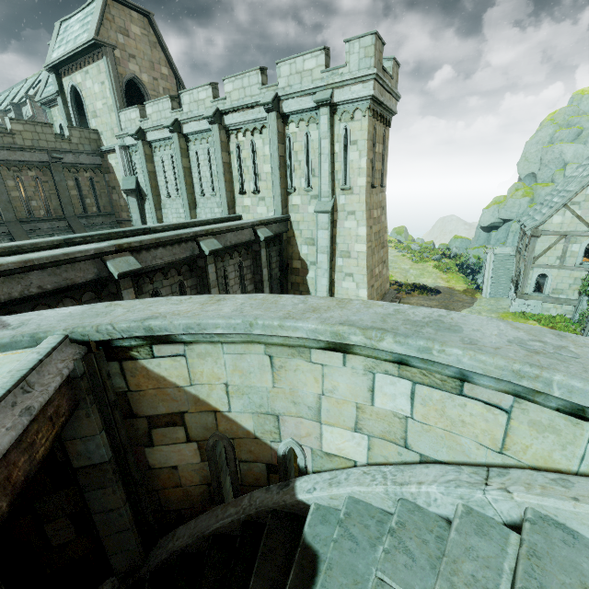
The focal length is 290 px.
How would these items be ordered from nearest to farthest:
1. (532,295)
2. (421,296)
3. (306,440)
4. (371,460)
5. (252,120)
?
(371,460), (306,440), (252,120), (532,295), (421,296)

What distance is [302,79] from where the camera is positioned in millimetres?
12766

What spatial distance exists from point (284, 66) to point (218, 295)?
1364 centimetres

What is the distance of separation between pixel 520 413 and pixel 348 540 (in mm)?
1799

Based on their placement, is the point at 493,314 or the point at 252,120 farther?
the point at 493,314

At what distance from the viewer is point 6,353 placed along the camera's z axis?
9.30ft

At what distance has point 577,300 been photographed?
24.4 meters

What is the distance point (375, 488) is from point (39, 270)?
811cm

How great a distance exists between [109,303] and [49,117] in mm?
29683

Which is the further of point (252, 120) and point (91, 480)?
point (252, 120)

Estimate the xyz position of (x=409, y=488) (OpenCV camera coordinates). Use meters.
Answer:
(1.00, 1.69, 2.57)

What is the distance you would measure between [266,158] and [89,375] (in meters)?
14.4

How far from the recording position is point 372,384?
116 inches

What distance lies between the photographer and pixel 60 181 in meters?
19.5

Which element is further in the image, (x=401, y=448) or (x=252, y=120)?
(x=252, y=120)

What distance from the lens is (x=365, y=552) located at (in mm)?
2484

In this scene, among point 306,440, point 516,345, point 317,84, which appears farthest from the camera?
point 317,84

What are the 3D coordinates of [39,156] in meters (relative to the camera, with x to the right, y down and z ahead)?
(-15.99, -8.61, 18.44)

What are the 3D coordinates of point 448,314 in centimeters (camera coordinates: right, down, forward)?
(153, 20, 292)

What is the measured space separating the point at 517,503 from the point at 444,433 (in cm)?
72

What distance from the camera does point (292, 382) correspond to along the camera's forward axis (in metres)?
3.32

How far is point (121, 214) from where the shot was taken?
22.7 m

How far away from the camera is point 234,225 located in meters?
11.8
